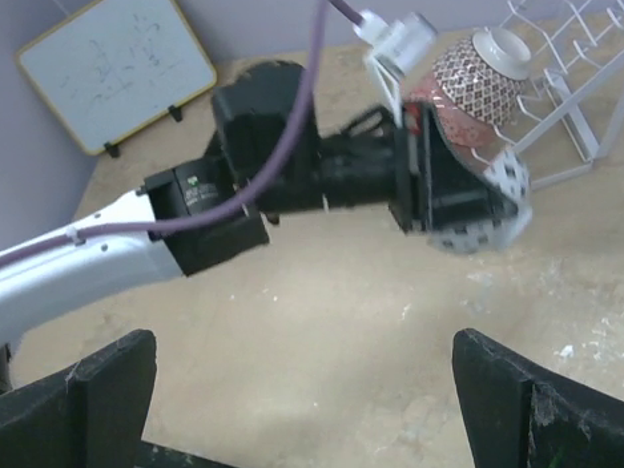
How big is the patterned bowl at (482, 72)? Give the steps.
Real size ≈ 9.4 cm
Edge pixels: (457, 106), (522, 41)
Size in the image = √((522 − 457)² + (106 − 41)²) = 92 px
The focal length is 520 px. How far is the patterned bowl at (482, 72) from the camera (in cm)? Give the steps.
Depth = focal length × real size / size in the image = 520 × 9.4 / 92 = 53.1 cm
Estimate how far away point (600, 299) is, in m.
0.573
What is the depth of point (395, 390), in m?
0.622
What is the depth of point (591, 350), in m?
0.557
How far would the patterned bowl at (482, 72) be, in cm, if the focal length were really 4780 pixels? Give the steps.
Depth = focal length × real size / size in the image = 4780 × 9.4 / 92 = 488.4 cm
